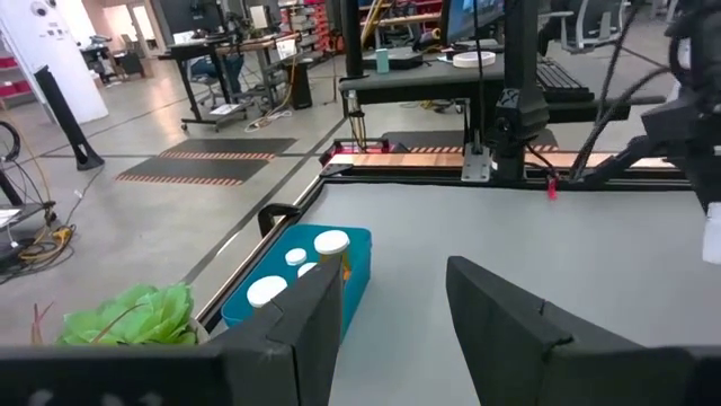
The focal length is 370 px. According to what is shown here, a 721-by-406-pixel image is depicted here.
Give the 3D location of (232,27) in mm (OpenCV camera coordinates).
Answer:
(-1436, -1958, 3974)

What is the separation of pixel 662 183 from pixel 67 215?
3527 mm

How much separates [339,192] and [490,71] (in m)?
0.474

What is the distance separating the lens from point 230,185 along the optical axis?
2862 millimetres

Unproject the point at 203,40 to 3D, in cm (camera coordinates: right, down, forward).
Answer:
(-167.9, -174.0, 379.3)

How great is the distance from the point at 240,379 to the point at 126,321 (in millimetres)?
283

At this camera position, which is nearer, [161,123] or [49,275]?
[49,275]

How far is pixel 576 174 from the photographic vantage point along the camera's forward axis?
2.089ft

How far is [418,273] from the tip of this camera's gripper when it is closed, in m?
0.404

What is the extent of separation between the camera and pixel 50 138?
4.411 metres

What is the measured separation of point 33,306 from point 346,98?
2.078 metres

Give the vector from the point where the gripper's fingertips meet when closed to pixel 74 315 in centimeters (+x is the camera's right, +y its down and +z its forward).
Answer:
(-22.4, 6.2, 15.8)

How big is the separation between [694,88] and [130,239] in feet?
9.021

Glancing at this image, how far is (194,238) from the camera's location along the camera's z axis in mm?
2275

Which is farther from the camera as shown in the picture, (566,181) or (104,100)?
(104,100)

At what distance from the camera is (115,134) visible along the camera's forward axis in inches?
178.54

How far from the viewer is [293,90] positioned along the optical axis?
4.356 meters

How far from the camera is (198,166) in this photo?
10.811ft

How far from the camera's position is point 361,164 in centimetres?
82.9

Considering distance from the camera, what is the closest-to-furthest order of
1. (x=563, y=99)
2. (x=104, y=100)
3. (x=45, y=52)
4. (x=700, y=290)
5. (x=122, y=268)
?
1. (x=700, y=290)
2. (x=563, y=99)
3. (x=122, y=268)
4. (x=45, y=52)
5. (x=104, y=100)

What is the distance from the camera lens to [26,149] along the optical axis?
4079 millimetres

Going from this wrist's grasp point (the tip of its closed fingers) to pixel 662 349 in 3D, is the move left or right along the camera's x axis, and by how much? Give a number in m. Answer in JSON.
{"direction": "right", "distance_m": 0.022}

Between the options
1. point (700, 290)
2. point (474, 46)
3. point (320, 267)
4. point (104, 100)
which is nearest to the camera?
point (320, 267)

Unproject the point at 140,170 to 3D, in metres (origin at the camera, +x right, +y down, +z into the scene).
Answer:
(-2.088, -0.331, 3.387)

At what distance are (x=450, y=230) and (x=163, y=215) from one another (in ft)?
8.318

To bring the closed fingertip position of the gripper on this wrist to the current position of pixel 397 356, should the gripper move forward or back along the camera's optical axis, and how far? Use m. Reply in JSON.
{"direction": "forward", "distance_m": 0.282}

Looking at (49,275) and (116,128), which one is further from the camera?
(116,128)
